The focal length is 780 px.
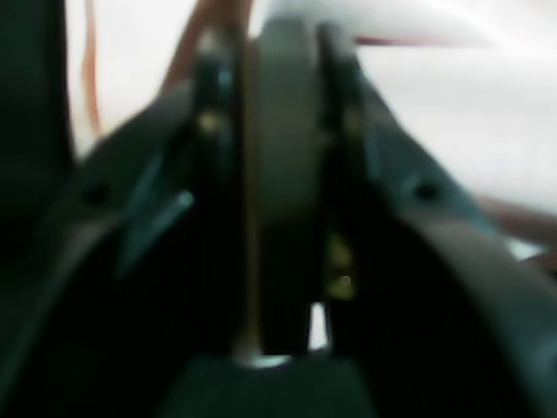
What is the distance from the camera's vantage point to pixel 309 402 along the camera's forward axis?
0.178 m

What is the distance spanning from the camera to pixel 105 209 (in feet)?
0.276

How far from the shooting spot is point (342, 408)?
0.180 m

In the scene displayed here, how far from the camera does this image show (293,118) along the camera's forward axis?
0.344 feet

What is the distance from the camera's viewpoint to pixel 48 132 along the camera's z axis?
0.547 ft

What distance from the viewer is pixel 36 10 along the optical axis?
171 mm

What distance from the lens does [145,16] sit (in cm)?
17.5
